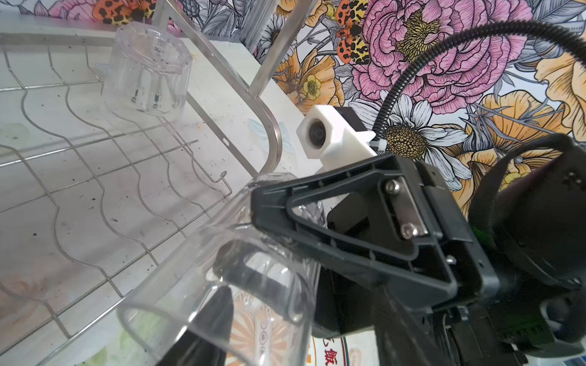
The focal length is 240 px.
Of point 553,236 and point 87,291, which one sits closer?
point 553,236

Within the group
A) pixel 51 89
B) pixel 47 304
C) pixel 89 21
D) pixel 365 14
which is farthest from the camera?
pixel 365 14

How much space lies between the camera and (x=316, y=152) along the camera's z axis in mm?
190

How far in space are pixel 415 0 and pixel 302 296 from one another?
629mm

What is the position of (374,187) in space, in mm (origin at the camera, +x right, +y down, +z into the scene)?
(41, 2, 120)

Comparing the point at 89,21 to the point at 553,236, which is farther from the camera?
the point at 89,21

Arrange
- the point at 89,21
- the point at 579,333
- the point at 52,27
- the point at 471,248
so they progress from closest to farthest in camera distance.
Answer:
1. the point at 471,248
2. the point at 579,333
3. the point at 52,27
4. the point at 89,21

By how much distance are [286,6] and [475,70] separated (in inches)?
19.56

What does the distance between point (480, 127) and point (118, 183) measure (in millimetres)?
672

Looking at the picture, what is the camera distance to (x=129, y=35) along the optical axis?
0.231 meters

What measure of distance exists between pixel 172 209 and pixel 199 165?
81mm

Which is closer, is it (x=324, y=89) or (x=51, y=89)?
(x=51, y=89)

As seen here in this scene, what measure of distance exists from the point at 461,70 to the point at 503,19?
4.00 inches

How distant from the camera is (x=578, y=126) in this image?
1.431 feet

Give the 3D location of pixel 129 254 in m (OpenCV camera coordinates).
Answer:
(-0.170, 0.069, 0.269)

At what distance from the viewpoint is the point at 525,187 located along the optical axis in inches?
5.48

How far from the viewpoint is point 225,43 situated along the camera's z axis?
615 millimetres

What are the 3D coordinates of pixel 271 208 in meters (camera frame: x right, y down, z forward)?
(-0.008, 0.009, 0.093)

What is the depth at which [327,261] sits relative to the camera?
93 mm

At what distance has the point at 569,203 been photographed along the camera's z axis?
4.69 inches

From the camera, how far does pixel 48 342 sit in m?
0.210

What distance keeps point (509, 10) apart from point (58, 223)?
748mm

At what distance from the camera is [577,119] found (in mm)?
434
